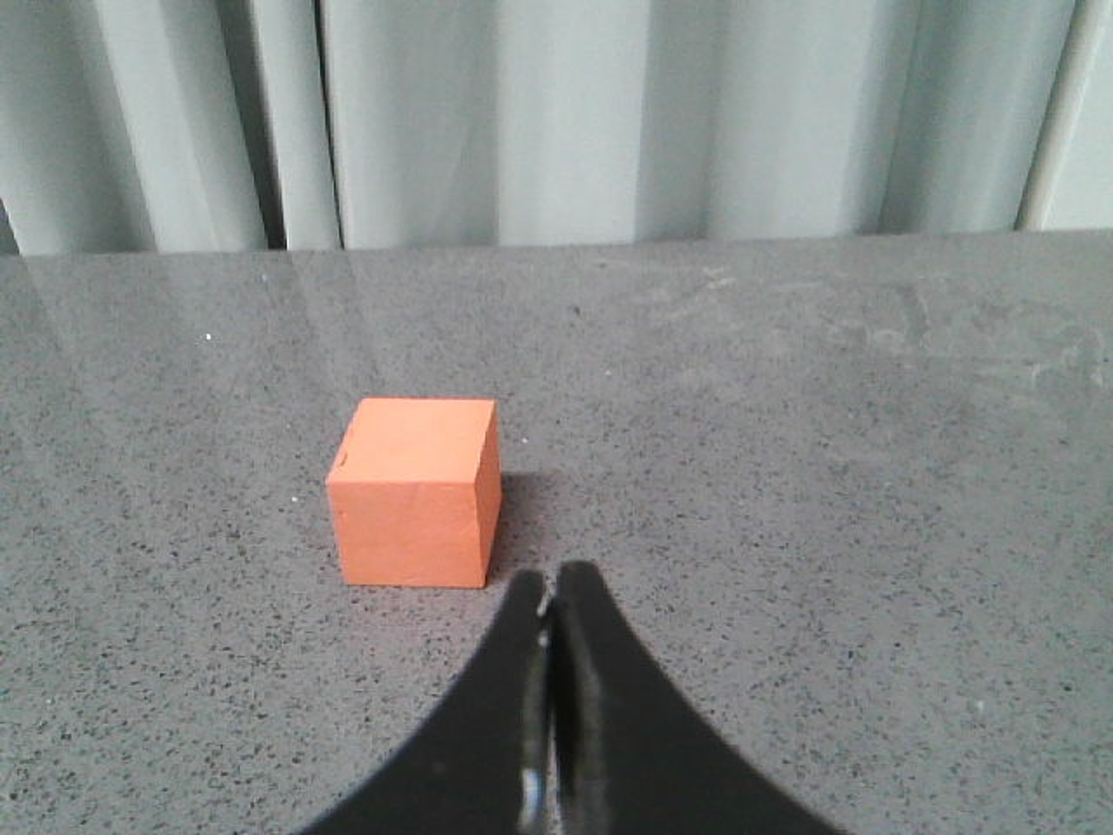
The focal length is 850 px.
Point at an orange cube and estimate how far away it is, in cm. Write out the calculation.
Position in the image: (414, 479)
Edge pixels: (413, 399), (413, 585)
Span in the image = 585 - 399 = 186 px
Real span ≈ 8.1 cm
Depth = focal length · real span / span in the image = 850 · 8.1 / 186 = 37.0 cm
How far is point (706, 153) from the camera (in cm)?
65.4
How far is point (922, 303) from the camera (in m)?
0.569
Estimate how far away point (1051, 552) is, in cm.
38.0
